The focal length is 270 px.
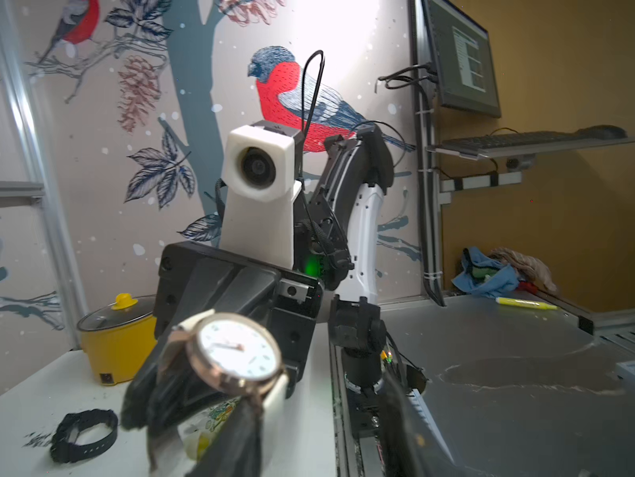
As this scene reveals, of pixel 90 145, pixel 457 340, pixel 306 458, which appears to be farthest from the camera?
pixel 90 145

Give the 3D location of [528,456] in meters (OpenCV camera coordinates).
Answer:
(0.253, 0.245, 0.322)

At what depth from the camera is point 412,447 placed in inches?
2.56

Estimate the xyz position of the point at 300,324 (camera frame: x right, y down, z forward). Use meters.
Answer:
(-0.011, 0.051, 0.171)

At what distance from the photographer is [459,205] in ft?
2.473

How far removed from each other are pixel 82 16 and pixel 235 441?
3.129 ft

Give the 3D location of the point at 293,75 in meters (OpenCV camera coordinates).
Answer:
(-0.059, -0.377, 0.654)

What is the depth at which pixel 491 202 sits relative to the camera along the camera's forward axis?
759 mm

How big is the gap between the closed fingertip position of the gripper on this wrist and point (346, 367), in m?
0.396

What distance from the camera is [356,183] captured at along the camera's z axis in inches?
15.95

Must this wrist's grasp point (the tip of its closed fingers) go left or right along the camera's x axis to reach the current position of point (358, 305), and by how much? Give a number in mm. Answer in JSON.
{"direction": "right", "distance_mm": 63}

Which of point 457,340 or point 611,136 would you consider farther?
point 611,136

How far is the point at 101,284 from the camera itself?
77.6 cm

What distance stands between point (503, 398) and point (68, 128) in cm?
109.1

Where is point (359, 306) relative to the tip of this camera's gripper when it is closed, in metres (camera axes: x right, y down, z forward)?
(0.064, 0.049, 0.318)

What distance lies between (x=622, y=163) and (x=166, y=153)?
130.1cm

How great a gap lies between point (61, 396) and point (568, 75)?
144.0 cm

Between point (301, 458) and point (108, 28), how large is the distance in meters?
0.921

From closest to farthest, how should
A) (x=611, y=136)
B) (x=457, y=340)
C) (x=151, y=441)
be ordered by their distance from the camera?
(x=151, y=441)
(x=457, y=340)
(x=611, y=136)

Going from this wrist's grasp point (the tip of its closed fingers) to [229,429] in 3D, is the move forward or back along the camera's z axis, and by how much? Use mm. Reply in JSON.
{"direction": "back", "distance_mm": 26}

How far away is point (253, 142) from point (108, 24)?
0.802 m

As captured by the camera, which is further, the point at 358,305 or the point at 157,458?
the point at 358,305

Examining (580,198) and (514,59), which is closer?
(514,59)

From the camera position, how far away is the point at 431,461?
61 mm

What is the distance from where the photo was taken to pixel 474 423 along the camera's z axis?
0.374 m

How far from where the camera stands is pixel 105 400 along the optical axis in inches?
20.79

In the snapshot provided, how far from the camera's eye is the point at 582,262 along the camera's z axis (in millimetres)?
820
